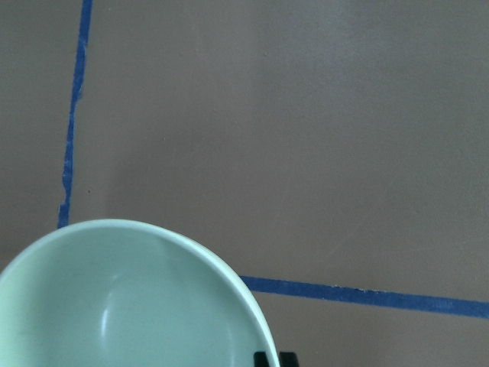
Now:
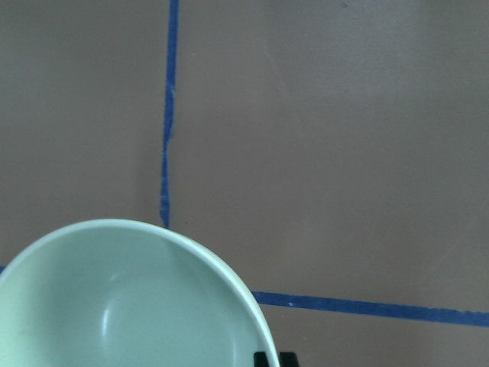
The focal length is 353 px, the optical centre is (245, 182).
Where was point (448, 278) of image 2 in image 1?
[352, 256]
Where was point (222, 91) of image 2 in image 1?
[137, 50]
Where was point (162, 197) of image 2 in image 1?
[65, 163]
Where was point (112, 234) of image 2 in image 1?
moved
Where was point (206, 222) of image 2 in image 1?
[111, 190]
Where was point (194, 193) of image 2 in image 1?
[100, 159]
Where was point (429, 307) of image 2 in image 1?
[332, 286]
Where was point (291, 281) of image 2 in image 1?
hidden
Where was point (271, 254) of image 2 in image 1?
[176, 227]
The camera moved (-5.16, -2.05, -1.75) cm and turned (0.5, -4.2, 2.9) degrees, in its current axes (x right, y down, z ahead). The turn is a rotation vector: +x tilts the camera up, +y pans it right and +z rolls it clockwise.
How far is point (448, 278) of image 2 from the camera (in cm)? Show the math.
Match in image 1: (352, 256)
Lens distortion: small
With the camera's turn undone = (352, 256) rotated by (-0.5, 4.2, -2.9) degrees = (385, 255)
Disparity in x = 385 - 448 = -63 px
Pixels from centre = 385 - 245 = 140 px
Depth = (focal length * move right - pixels from centre * move ahead) / disparity = (353 * (-5.16) - 140 * (-1.75)) / (-63) = (-1821.48 - (-245)) / (-63) = -1576.48 / (-63) = 25.0 cm
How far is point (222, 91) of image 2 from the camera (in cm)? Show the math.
Match in image 1: (137, 50)
Lens distortion: small
With the camera's turn undone = (137, 50) rotated by (-0.5, 4.2, -2.9) degrees = (159, 61)
Disparity in x = 159 - 222 = -63 px
Pixels from centre = 159 - 245 = -86 px
Depth = (focal length * move right - pixels from centre * move ahead) / disparity = (353 * (-5.16) - (-86) * (-1.75)) / (-63) = (-1821.48 - 150.5) / (-63) = -1971.98 / (-63) = 31.3 cm
